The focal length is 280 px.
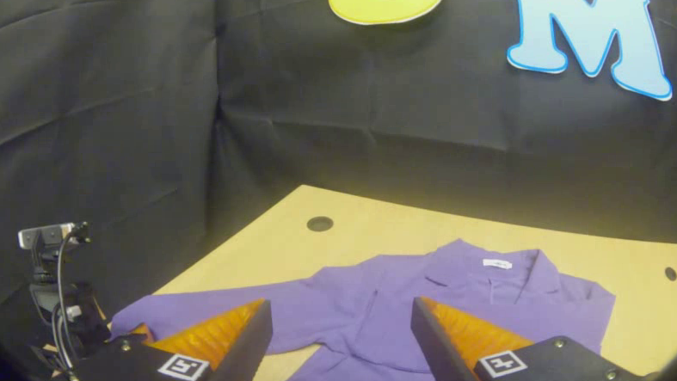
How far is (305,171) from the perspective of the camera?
77.3 centimetres

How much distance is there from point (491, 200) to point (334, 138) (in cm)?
40.9

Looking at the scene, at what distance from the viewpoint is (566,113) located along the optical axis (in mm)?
360

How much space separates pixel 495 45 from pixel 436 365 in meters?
0.546

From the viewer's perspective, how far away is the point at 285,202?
0.720m

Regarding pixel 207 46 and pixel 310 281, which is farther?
pixel 207 46

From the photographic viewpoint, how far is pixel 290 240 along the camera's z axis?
0.560 m

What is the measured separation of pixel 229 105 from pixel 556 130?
2.929 ft

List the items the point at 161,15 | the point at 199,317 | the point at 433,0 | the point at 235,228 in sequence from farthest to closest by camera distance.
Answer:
the point at 235,228 → the point at 161,15 → the point at 433,0 → the point at 199,317

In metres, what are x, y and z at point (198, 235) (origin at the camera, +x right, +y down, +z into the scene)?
(-0.499, 0.184, 0.884)

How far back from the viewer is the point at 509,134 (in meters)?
0.449

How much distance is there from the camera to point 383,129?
596 millimetres

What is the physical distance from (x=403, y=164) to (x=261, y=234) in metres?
0.362

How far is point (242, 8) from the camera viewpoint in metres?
0.611

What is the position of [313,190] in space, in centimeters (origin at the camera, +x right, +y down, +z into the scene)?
(-7.0, 0.0, 77.7)

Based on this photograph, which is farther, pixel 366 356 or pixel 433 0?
pixel 433 0

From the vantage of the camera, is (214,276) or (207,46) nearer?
(214,276)

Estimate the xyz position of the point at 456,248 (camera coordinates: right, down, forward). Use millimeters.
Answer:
(209, 120, 451)

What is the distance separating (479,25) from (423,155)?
337 millimetres

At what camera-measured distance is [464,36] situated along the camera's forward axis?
0.407 metres

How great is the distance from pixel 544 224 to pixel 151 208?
1039 millimetres

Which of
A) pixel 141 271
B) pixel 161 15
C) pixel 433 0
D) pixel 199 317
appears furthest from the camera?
pixel 141 271

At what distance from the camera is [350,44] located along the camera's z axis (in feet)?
1.752
